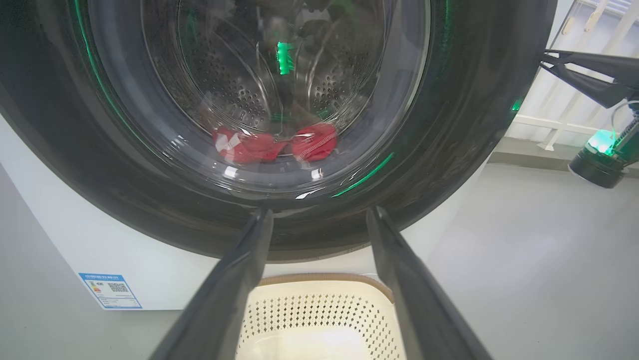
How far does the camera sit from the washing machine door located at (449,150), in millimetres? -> about 292 millimetres
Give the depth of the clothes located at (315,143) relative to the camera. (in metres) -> about 0.362 metres
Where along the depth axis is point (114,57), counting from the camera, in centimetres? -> about 22.7 centimetres
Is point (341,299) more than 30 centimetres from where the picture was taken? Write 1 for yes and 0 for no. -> 1
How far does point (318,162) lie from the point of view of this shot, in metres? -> about 0.366 metres
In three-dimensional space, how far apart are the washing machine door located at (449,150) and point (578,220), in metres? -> about 1.257 metres
